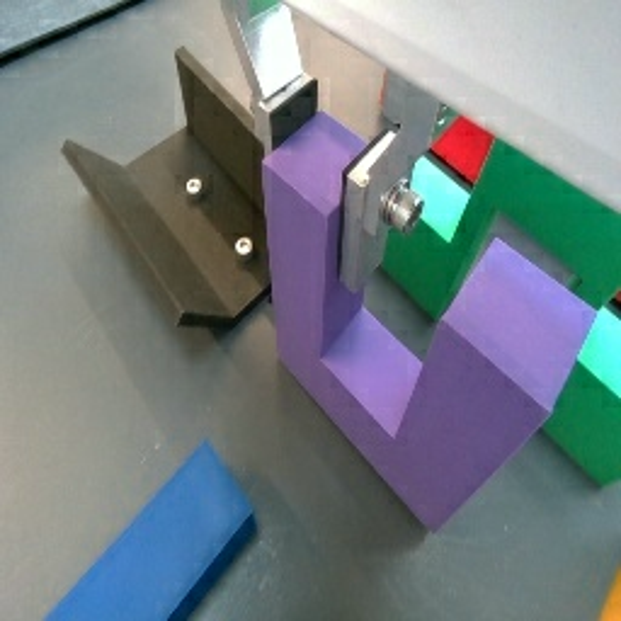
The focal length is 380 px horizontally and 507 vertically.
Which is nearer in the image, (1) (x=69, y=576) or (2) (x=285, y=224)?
(2) (x=285, y=224)

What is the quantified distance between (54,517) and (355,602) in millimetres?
138

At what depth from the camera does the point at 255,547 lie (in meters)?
0.169

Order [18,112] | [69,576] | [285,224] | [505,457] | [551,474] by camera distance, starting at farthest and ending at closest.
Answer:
1. [18,112]
2. [551,474]
3. [69,576]
4. [285,224]
5. [505,457]

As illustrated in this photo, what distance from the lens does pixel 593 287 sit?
0.475ft

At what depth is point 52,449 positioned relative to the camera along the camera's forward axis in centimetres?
18.2

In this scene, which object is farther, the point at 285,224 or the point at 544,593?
the point at 544,593

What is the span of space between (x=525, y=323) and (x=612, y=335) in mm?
110

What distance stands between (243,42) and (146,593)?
0.144 meters

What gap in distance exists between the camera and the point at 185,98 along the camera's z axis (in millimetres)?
252

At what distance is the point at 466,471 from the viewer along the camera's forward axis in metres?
0.126

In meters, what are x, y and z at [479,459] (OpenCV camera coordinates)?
(0.055, 0.035, 0.117)

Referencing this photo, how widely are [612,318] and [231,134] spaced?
0.211m

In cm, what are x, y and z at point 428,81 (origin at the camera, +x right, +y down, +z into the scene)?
(2.2, -3.0, 6.7)

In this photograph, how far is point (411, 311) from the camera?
8.84 inches

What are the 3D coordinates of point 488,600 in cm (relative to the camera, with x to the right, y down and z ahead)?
(8.1, 9.6, 16.5)

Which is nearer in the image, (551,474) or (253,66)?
(253,66)

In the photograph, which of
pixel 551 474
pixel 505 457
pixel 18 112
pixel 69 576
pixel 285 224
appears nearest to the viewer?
pixel 505 457

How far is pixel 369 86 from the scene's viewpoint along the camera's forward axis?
1.026 feet

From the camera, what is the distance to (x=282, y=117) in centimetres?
12.7

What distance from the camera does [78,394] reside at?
0.637ft

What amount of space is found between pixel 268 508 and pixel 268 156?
0.119 m

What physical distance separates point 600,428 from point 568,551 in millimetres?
46
